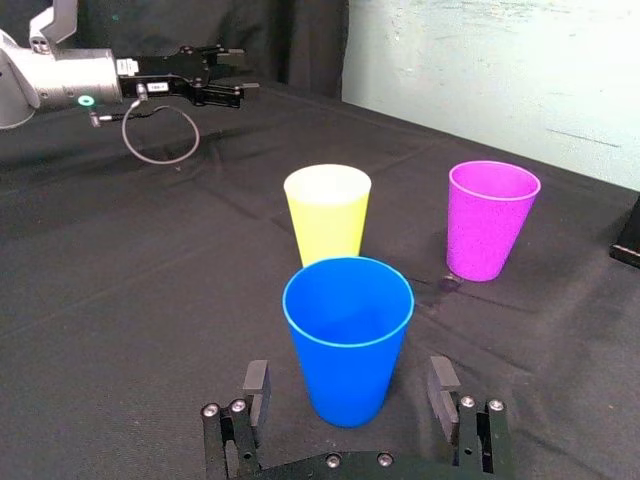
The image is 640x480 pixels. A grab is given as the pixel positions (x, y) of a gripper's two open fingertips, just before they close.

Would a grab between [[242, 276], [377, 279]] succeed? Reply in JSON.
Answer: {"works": false, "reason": "slips"}

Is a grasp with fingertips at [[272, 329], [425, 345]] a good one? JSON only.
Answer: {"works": true}

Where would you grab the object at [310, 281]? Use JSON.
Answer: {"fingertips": [[267, 333], [428, 337]]}

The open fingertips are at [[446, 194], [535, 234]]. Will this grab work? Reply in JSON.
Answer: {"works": true}

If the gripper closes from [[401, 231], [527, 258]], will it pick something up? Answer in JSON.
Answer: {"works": false, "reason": "slips"}

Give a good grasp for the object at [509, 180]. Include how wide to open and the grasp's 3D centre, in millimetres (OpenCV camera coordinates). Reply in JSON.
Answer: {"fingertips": [[430, 203], [544, 225]], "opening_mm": 85, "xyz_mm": [125, -25, 305]}

